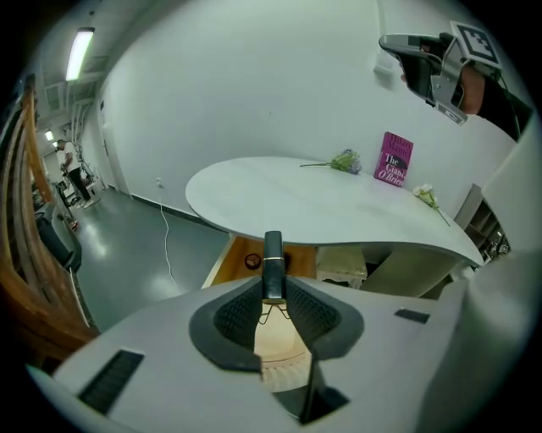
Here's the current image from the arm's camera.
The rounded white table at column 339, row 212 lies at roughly 0.226m from the camera.
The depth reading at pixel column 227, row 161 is 0.480m.
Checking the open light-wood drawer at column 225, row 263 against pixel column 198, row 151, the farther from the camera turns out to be pixel column 198, row 151.
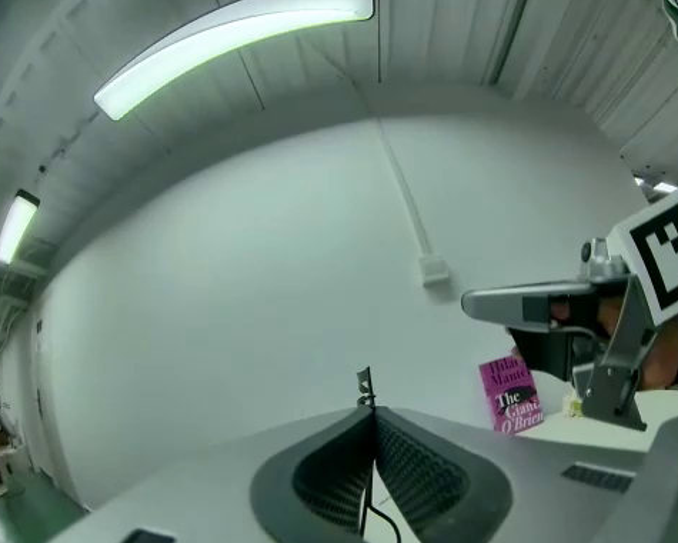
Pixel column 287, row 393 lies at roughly 0.626m from the camera.
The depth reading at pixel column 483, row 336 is 0.575m.
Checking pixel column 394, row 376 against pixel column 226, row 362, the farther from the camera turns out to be pixel column 226, row 362.
